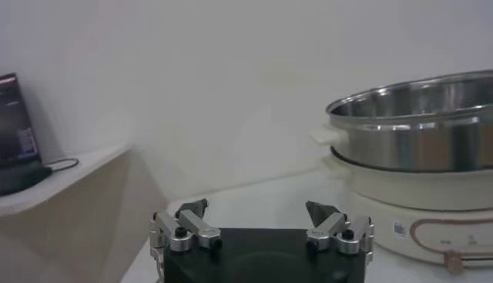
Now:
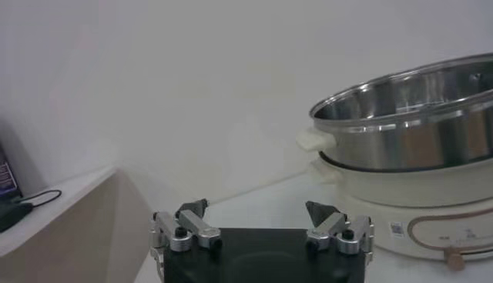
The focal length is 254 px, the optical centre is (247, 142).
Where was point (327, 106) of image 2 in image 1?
[344, 105]
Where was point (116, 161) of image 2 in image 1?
[131, 138]
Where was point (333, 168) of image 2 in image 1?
[342, 163]
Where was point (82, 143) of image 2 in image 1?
[101, 118]
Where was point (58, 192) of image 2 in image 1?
[76, 161]
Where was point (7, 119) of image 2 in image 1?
[34, 87]
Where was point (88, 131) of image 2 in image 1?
[108, 107]
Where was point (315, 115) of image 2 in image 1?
[331, 111]
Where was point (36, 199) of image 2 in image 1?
[55, 165]
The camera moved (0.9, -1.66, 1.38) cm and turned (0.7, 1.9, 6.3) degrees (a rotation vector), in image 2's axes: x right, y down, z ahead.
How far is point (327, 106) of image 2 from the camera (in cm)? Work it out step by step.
In image 1: (344, 105)
Lens distortion: small
Corrected for the turn = (344, 105) rotated by (-0.7, -1.9, -6.3) degrees = (330, 99)
Shift in y = 99 - 106 = -7 px, too small to triangulate
Estimated depth ≈ 48.6 cm
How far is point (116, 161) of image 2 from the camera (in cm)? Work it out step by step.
In image 1: (131, 138)
Lens distortion: small
Corrected for the turn = (131, 138) rotated by (-0.7, -1.9, -6.3) degrees = (121, 154)
Shift in y = 154 - 161 = -7 px, too small to triangulate
Estimated depth ≈ 71.0 cm
